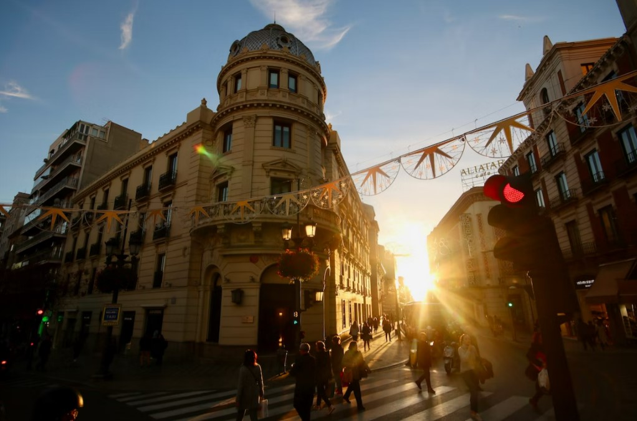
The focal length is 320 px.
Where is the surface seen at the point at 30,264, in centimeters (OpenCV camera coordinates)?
(-3161, 598, 3506)

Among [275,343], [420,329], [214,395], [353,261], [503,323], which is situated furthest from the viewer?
[503,323]

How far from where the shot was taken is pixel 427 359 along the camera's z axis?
9906 mm

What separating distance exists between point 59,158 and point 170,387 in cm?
4232

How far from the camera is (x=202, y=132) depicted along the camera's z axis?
21.8m

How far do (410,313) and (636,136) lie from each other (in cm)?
1981

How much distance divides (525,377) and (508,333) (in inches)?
920

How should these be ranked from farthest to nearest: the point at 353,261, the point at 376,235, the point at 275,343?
the point at 376,235, the point at 353,261, the point at 275,343

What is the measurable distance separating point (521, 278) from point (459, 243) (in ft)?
51.6

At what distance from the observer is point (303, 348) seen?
24.0ft

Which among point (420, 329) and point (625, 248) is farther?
point (420, 329)

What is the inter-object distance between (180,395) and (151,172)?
19.3 metres

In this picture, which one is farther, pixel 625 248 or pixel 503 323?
pixel 503 323

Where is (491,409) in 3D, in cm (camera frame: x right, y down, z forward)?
(437, 503, 808)

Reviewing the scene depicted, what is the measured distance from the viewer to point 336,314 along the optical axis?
21.2 metres

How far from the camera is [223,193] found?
65.5 feet

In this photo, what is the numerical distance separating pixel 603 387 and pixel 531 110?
9.11 m

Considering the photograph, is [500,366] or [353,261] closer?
[500,366]

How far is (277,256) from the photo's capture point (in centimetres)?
1731

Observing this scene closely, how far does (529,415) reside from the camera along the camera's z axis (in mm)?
7531

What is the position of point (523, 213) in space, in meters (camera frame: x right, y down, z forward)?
(1.70, 0.02, 2.66)

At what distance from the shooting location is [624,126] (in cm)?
1777

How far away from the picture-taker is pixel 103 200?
30453mm
